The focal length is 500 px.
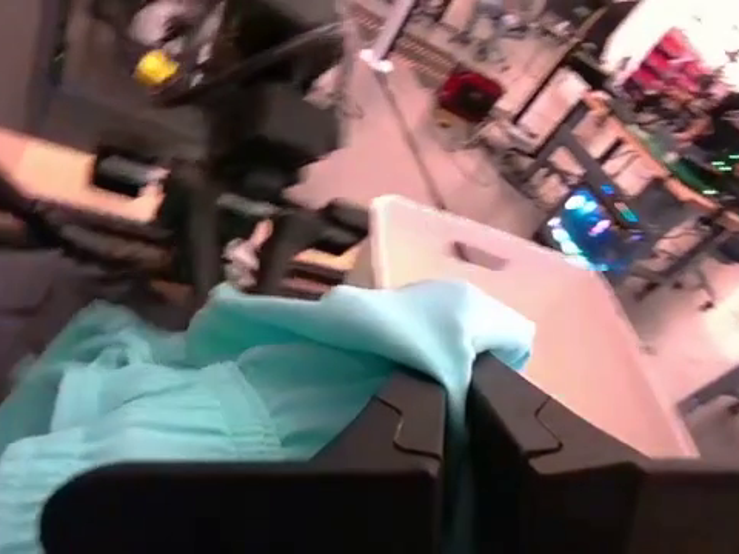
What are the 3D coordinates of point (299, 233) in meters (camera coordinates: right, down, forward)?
(-0.047, -0.030, 0.342)

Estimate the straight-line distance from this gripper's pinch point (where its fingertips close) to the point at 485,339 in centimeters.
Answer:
1.6

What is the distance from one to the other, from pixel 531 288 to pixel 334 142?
381 millimetres

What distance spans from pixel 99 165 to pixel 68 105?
1698 mm

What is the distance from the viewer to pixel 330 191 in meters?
2.568

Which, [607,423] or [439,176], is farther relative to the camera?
[439,176]

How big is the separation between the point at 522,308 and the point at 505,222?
2.856 metres

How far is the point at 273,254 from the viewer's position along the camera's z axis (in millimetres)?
334

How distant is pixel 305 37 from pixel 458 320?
270 mm

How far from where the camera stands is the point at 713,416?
2.844m

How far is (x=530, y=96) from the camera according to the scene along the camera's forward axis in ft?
14.446

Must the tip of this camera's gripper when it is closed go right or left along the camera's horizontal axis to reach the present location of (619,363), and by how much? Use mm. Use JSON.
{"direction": "right", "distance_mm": 253}

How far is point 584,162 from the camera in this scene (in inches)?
134.59

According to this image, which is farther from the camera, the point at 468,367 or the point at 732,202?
the point at 732,202

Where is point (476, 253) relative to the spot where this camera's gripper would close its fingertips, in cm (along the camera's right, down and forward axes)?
(11.0, -4.6, 46.6)

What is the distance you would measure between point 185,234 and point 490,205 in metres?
3.281

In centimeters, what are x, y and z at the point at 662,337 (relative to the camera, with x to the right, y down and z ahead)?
(202.2, 41.9, 331.1)

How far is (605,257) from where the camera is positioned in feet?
10.430

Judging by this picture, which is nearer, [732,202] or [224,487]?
[224,487]

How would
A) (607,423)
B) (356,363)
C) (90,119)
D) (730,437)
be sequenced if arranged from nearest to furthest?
(356,363), (607,423), (90,119), (730,437)

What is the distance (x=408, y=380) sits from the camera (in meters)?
0.079

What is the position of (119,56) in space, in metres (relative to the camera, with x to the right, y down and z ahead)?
(-1.012, -0.896, 2.035)

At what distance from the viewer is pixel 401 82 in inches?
163.80

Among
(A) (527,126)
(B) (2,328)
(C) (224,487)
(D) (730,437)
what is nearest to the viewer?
(C) (224,487)

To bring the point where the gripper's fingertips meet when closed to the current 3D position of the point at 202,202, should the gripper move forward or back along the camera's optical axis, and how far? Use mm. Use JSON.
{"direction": "forward", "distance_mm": 195}

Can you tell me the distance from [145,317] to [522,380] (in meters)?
0.462

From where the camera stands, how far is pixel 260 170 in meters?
0.331
